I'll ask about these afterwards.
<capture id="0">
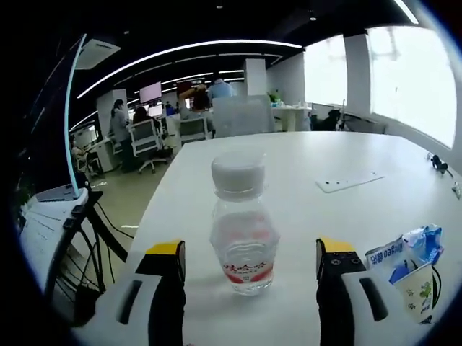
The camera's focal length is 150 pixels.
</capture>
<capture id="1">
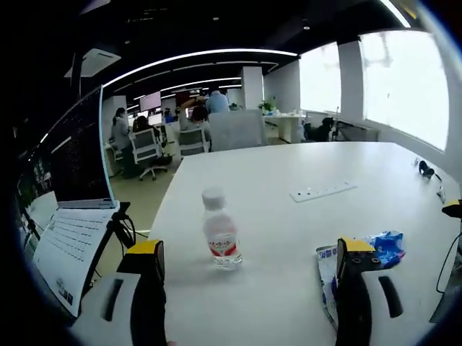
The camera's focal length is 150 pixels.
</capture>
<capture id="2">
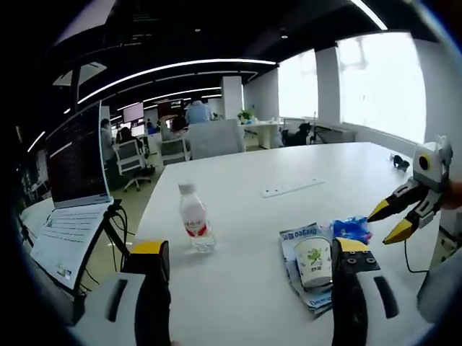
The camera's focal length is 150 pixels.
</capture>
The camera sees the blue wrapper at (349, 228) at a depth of 0.31 metres.
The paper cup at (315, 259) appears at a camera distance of 0.21 metres.
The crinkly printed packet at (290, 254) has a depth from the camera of 0.30 metres.
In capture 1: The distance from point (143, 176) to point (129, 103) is 4.65 metres.
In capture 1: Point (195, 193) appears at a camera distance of 0.53 metres.
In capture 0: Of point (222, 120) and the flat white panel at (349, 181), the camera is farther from point (222, 120).
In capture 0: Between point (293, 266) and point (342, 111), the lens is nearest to point (293, 266).
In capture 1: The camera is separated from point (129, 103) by 4.44 metres.
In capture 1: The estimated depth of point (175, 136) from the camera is 2.07 metres.
